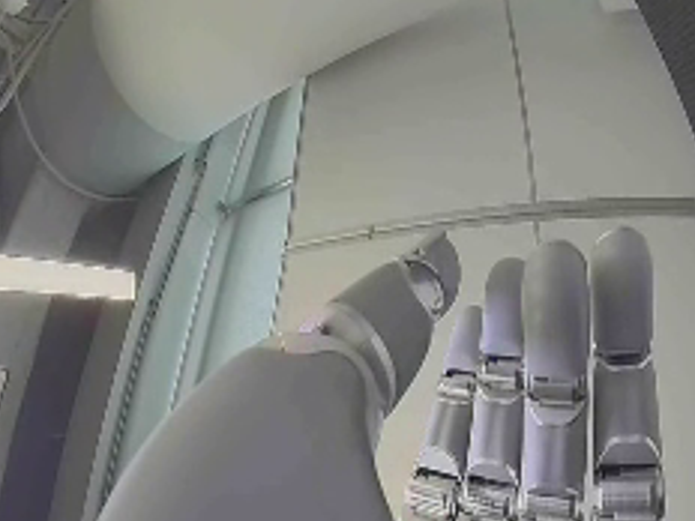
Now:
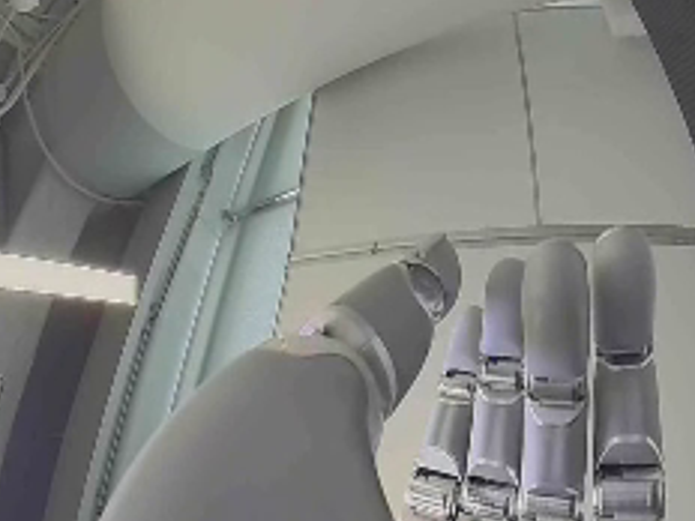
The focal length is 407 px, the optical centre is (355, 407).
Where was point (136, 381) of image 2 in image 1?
[137, 377]
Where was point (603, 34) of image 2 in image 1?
[595, 10]
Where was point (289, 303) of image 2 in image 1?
[286, 293]
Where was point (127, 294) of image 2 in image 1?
[125, 290]
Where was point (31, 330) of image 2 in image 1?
[30, 331]
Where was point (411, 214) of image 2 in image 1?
[407, 196]
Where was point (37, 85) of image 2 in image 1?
[28, 86]
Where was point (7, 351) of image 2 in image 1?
[7, 354]
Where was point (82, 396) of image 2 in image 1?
[83, 394]
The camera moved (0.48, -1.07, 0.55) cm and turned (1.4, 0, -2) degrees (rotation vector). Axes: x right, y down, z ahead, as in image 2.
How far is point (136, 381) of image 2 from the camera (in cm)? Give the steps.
In image 1: (137, 377)
Lens distortion: too large to triangulate
Estimated depth ≈ 147.7 cm
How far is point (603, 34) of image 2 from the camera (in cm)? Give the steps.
In image 1: (595, 10)
Lens distortion: too large to triangulate
Estimated depth ≈ 118.5 cm
